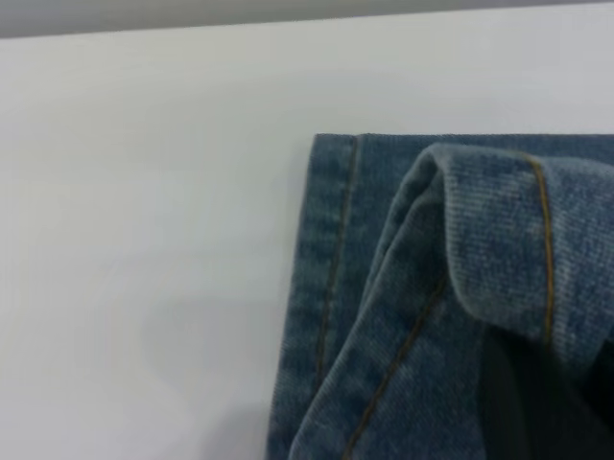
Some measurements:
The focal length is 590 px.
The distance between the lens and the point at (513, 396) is 9.8 cm.
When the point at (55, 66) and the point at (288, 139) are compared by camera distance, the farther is the point at (55, 66).
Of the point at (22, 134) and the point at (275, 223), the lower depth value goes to the point at (275, 223).
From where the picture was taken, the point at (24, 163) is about 27.5 cm away.
